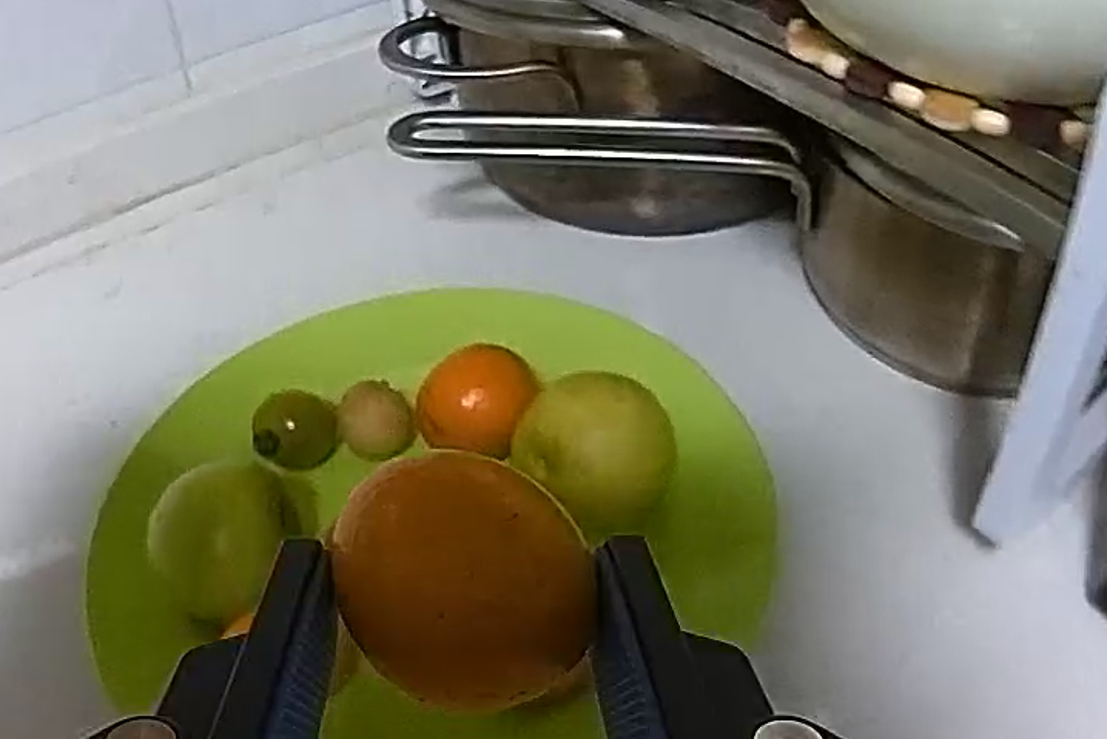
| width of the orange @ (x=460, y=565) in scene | 31 millimetres |
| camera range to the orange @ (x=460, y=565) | 106 millimetres |
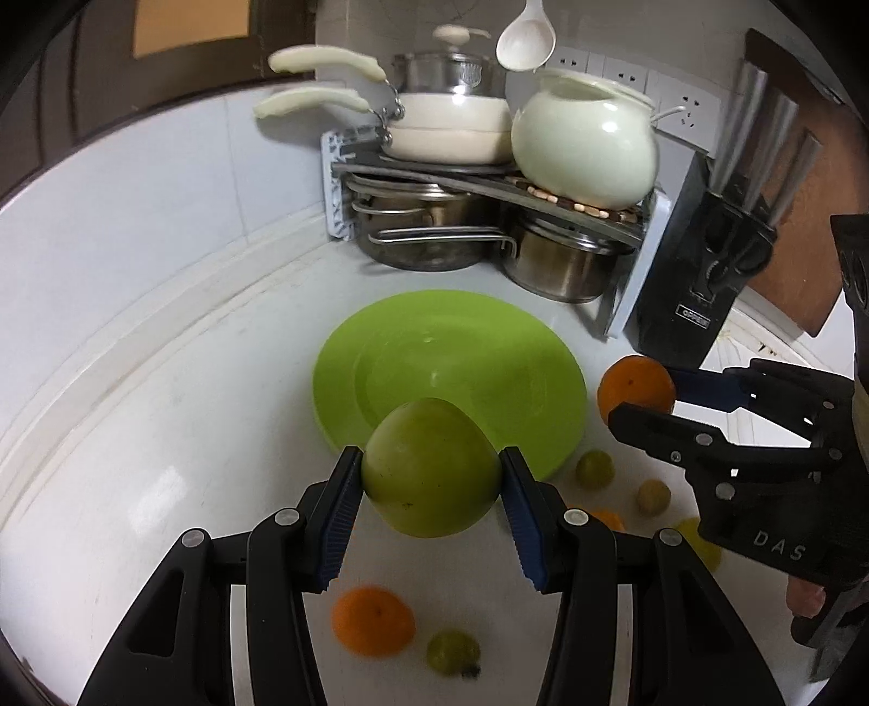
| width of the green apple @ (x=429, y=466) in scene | 43 millimetres |
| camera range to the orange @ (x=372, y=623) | 125 millimetres |
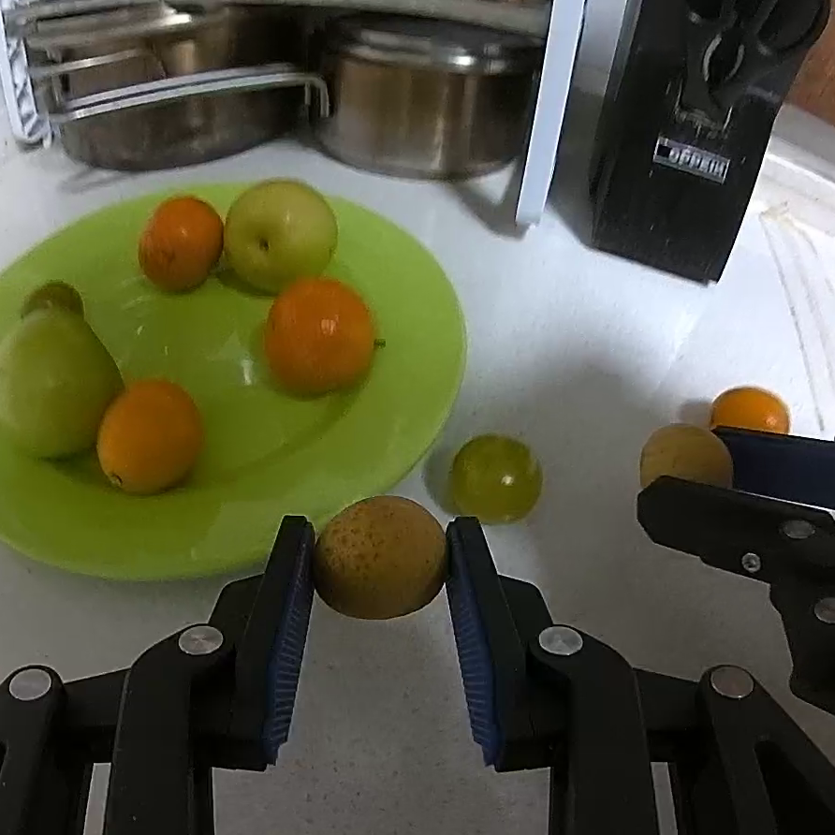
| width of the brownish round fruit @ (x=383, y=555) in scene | 26 millimetres |
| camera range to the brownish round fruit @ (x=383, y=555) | 106 millimetres |
